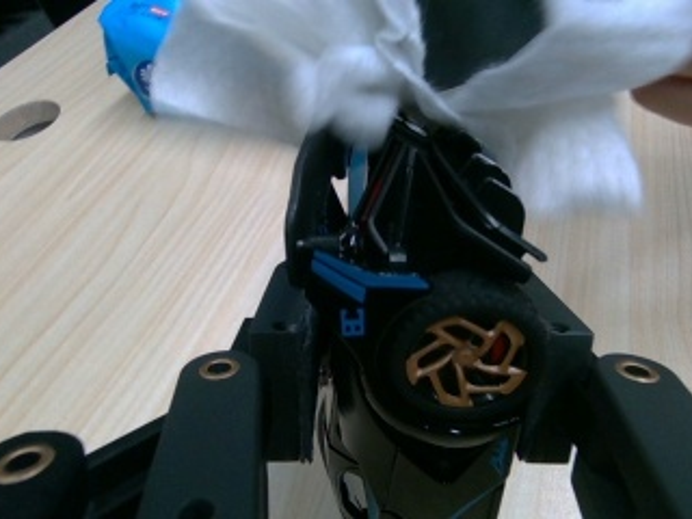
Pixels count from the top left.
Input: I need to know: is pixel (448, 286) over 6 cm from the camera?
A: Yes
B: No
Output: A: Yes
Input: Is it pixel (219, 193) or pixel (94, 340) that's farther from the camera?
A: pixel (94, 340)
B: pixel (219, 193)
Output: B: pixel (219, 193)
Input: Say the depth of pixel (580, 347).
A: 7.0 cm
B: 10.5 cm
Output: A: 7.0 cm
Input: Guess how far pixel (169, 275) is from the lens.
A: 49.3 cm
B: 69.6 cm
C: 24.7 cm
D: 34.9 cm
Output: C: 24.7 cm
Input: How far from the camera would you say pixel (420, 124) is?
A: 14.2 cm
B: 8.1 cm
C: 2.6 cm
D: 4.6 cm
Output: B: 8.1 cm
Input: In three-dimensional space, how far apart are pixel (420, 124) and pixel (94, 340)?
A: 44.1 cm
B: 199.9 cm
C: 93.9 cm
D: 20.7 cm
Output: D: 20.7 cm
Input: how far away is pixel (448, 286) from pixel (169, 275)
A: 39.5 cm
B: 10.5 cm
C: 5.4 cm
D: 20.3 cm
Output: D: 20.3 cm
